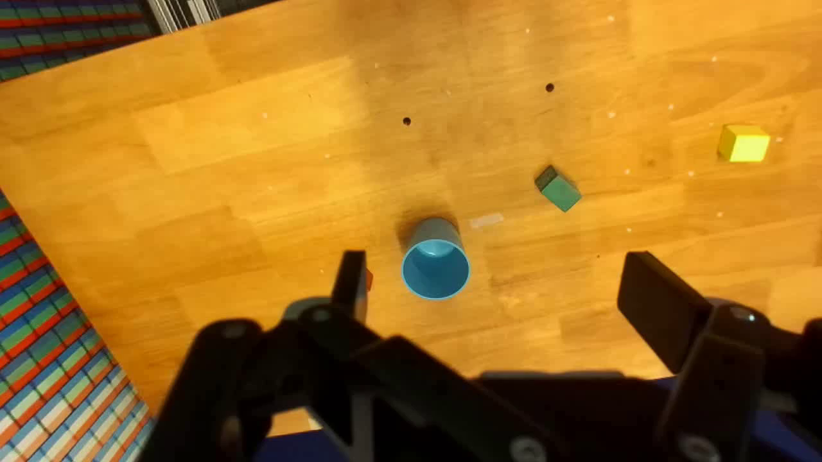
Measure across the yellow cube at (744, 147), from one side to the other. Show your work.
Real size ≈ 4.1 cm
Edges: (744, 125), (744, 162)
Apparent size = 162 - 125 = 37 px
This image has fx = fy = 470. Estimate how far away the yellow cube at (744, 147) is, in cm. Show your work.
Depth = focal length · real size / apparent size = 470 · 4.1 / 37 = 52.1 cm
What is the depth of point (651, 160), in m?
0.560
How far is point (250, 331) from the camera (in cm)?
10.6
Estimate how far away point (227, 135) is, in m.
0.576
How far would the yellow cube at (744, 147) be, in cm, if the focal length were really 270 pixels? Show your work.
Depth = focal length · real size / apparent size = 270 · 4.1 / 37 = 29.9 cm
